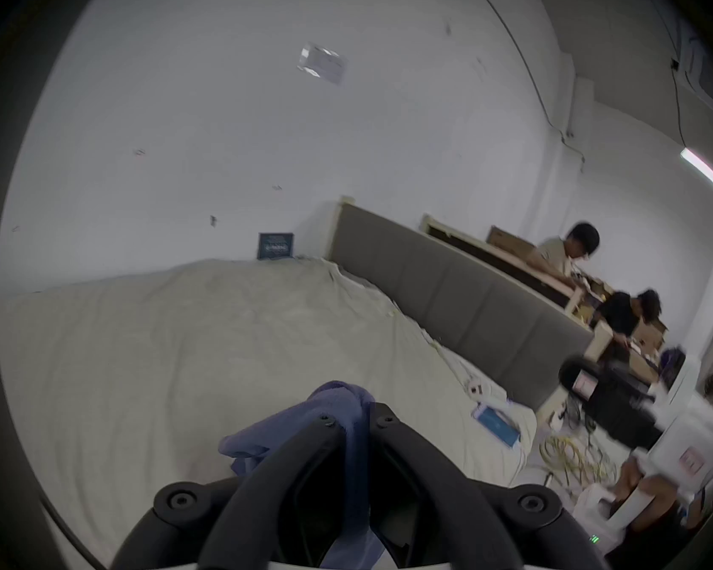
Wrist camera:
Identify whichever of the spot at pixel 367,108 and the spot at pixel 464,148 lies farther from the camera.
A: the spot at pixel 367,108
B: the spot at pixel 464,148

B

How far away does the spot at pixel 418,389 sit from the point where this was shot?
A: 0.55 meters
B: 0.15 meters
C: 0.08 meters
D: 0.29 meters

A

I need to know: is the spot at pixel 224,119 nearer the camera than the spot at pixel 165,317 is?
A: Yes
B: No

B

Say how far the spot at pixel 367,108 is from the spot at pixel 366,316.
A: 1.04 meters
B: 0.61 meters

A

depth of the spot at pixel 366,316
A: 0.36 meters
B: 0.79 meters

B

